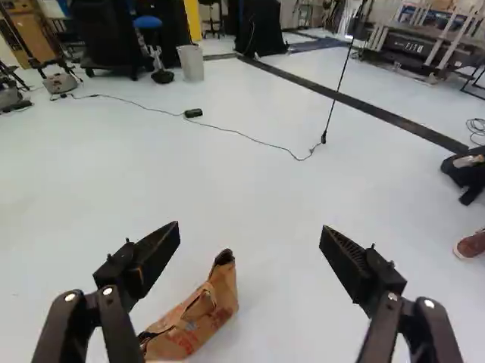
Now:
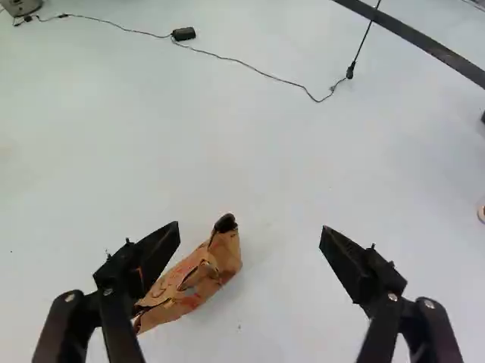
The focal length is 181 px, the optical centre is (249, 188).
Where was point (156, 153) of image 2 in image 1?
[163, 204]
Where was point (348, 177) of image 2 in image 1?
[331, 221]
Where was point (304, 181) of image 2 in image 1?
[292, 225]
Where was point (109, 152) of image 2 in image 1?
[122, 203]
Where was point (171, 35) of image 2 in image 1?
[183, 113]
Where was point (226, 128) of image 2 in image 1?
[225, 182]
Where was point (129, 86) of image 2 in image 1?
[145, 150]
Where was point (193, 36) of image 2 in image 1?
[200, 114]
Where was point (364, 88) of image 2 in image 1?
[337, 150]
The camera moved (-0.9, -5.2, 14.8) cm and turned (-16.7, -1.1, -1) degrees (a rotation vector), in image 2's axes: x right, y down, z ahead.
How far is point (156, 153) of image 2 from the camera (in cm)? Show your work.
Match in image 1: (163, 204)
Lens distortion: small
With the camera's turn undone = (163, 204) rotated by (16.7, 1.1, 1) degrees = (166, 149)
Parallax in x = 166 - 156 = 10 px
Pixels from centre = 166 - 249 = -83 px
Depth = (focal length * move right - pixels from centre * move ahead) / parallax = (181 * (-0.9) - (-83) * 14.8) / 10 = (-162.9 - (-1228.4)) / 10 = 1065.5 / 10 = 106.5 cm
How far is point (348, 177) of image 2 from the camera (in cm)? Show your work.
Match in image 1: (331, 221)
Lens distortion: small
With the camera's turn undone = (331, 221) rotated by (16.7, 1.1, 1) degrees = (334, 169)
Parallax in x = 334 - 348 = -14 px
Pixels from centre = 334 - 249 = 85 px
Depth = (focal length * move right - pixels from centre * move ahead) / parallax = (181 * (-0.9) - 85 * 14.8) / (-14) = (-162.9 - 1258) / (-14) = -1420.9 / (-14) = 101.5 cm
